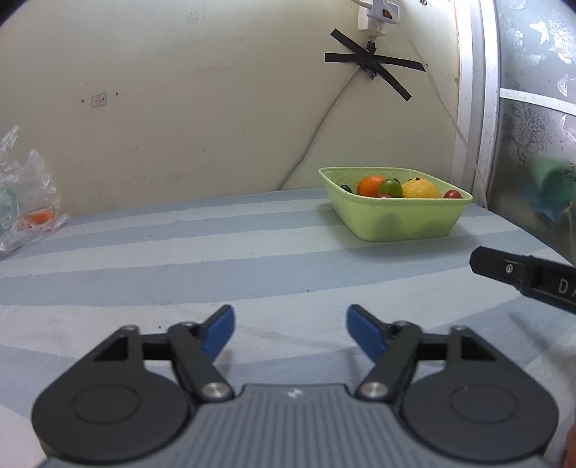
measured depth of the light green basket @ (407, 223):
0.274 metres
the yellow lemon @ (421, 189) depth value:
0.284 metres
the spot at (279, 177) camera depth:
0.500 metres
deeper object, the green tomato @ (391, 188) vs the spot at (420, 293):
The green tomato @ (391, 188)
